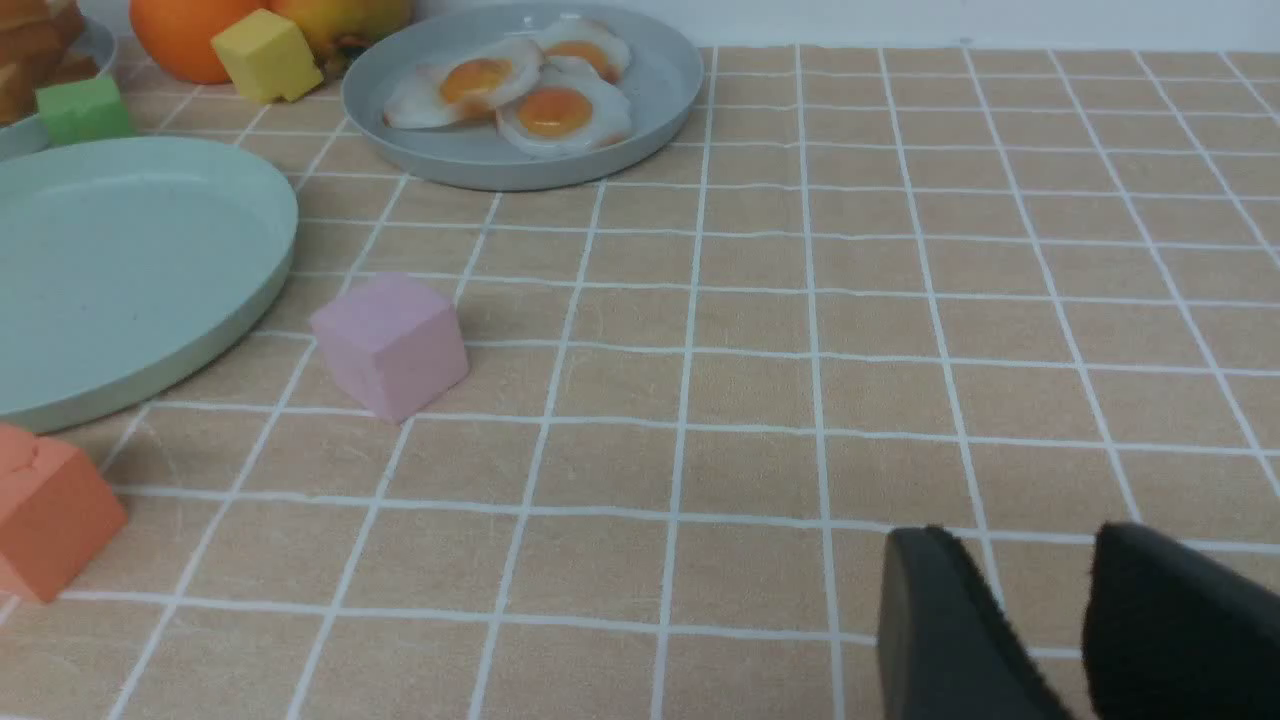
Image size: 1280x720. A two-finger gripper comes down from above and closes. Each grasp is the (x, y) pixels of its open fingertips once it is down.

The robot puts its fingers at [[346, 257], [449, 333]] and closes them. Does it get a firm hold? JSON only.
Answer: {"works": false, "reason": "finger_hits_object"}

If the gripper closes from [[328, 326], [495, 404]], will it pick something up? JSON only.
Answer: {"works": true}

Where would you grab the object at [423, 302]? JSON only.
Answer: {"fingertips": [[293, 382], [503, 358]]}

